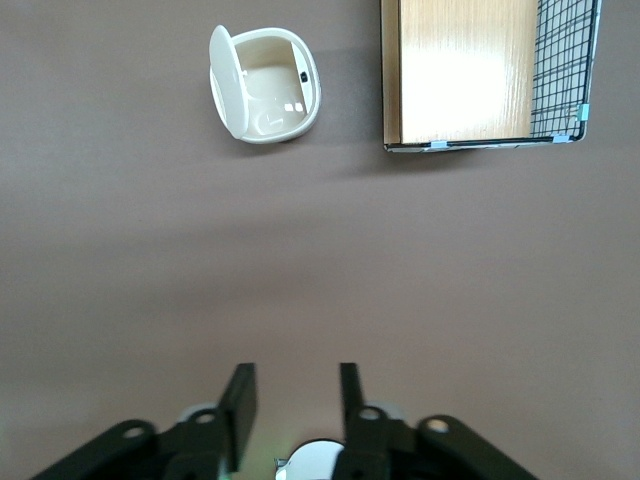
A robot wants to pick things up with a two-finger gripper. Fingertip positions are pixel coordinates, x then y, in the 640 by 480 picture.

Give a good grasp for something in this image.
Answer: [[204, 31], [257, 68]]

